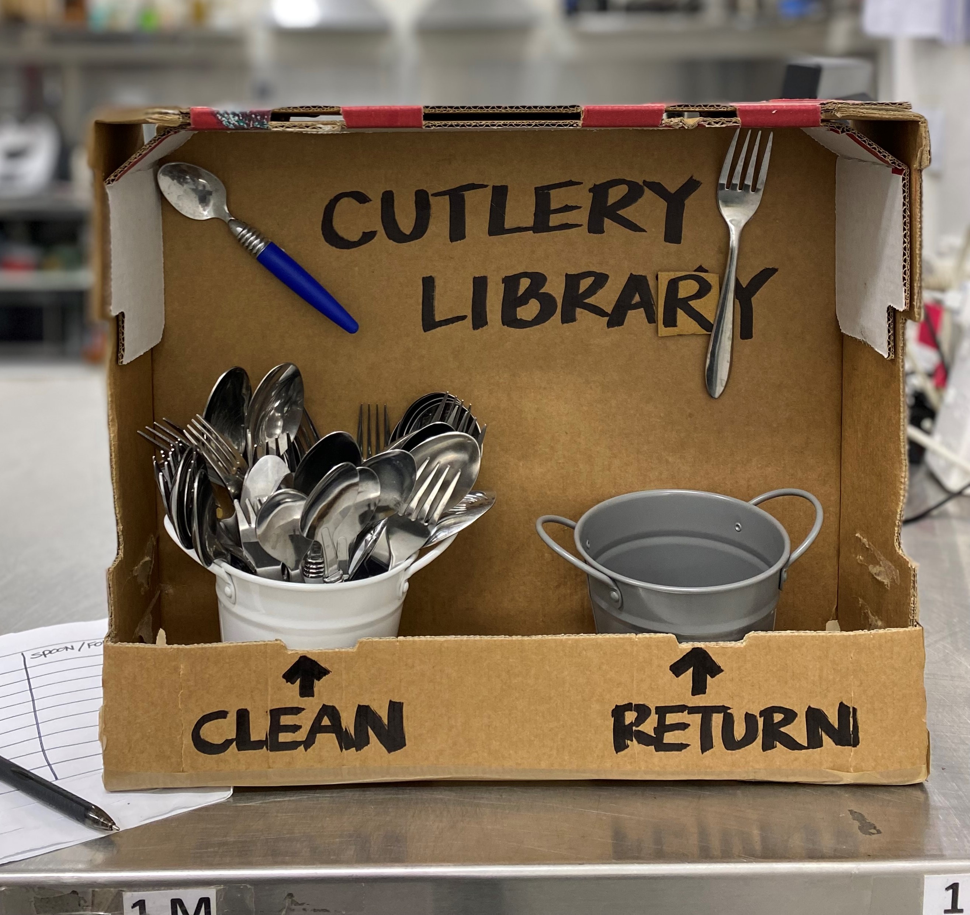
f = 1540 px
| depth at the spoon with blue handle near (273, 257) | 108 cm |
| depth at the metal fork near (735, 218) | 110 cm |
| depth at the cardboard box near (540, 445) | 113 cm |
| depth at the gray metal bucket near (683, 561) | 110 cm |
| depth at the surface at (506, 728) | 96 cm |
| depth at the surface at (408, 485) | 100 cm |
